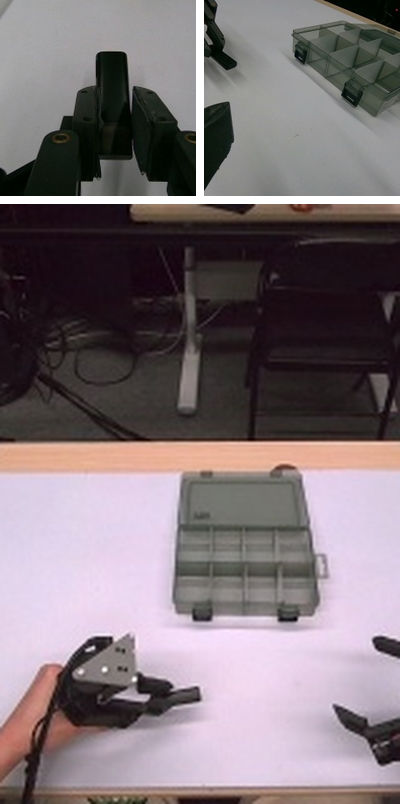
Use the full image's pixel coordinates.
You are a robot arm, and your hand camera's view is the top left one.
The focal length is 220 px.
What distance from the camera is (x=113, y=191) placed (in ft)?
0.39

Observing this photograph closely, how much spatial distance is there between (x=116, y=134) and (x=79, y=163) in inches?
1.24

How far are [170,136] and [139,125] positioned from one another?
15mm

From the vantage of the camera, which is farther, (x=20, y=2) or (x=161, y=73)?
(x=20, y=2)

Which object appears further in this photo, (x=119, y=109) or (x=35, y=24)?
(x=35, y=24)

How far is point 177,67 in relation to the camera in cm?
16.3

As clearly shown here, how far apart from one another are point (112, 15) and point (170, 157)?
145mm

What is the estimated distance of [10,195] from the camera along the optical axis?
63 millimetres

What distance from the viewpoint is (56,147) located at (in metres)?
0.07

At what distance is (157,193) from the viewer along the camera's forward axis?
11.7 cm

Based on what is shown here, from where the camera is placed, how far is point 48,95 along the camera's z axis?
0.487ft

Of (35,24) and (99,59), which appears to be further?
(35,24)

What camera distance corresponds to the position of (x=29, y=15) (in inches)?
7.46

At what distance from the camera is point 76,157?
64mm

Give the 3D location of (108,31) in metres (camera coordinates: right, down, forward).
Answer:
(0.009, -0.054, 0.181)

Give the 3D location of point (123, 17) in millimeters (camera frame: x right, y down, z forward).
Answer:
(22, -69, 190)

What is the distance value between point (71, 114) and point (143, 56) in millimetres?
72
